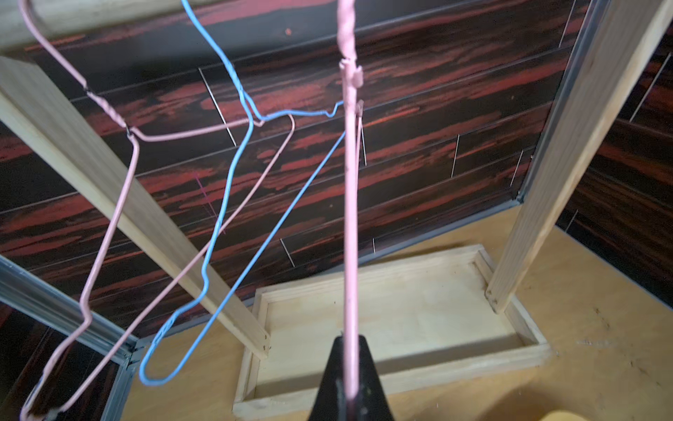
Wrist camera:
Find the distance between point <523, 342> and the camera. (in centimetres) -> Its depth is about 44 centimetres.
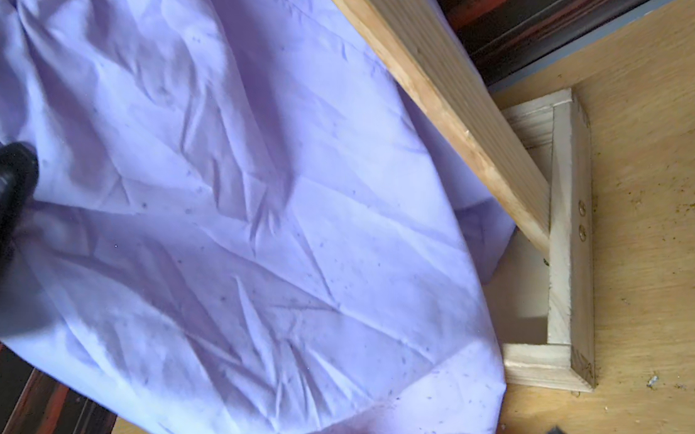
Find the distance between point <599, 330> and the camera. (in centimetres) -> Its depth is about 33 centimetres.
